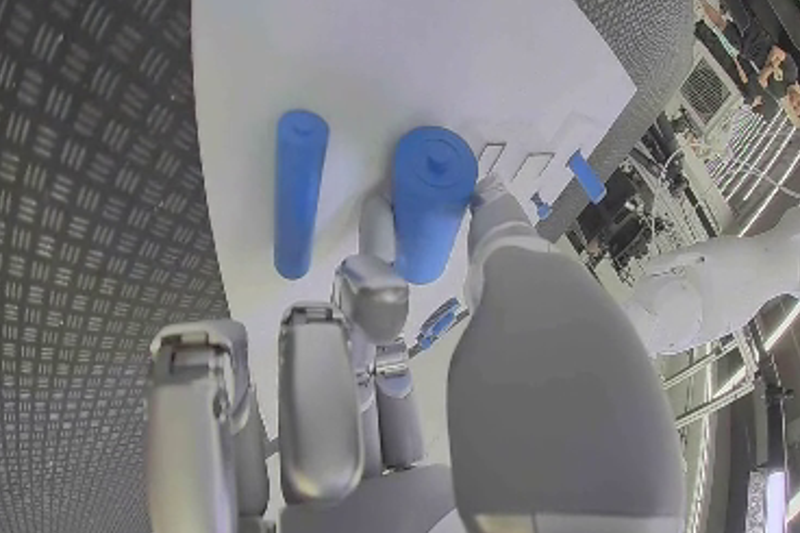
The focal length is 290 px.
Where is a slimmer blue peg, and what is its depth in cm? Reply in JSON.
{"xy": [301, 190], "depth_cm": 7.4}
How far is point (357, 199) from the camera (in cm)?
12.1
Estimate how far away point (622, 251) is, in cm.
161.3
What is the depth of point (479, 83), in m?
0.114
